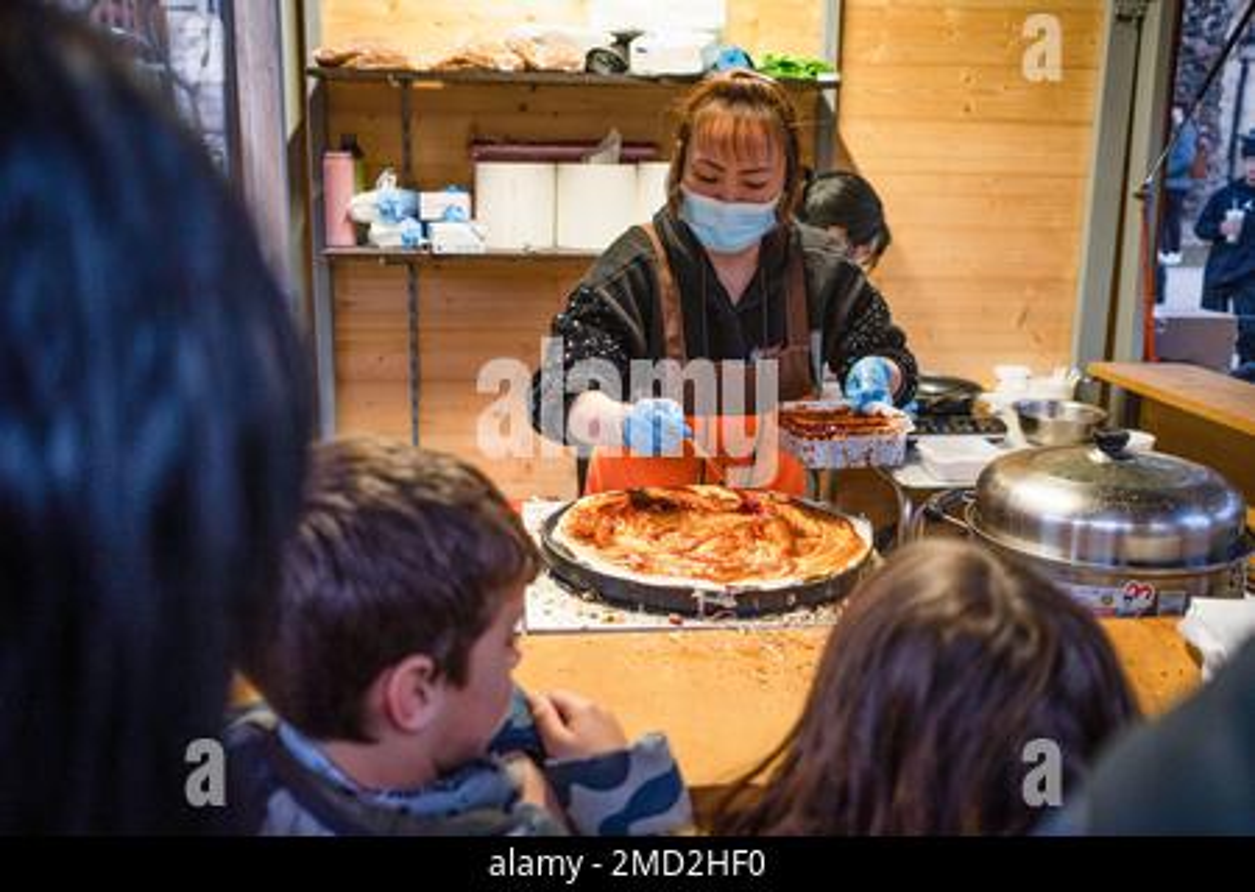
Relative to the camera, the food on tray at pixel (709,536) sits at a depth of 104.6 inches.
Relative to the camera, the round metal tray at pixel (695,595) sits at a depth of 95.2 inches.
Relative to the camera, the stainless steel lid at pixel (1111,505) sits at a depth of 94.2 inches.
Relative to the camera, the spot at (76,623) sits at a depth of 49.1 inches.
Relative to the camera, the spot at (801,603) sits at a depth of 95.9 inches.
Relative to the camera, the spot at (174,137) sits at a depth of 48.8 inches.
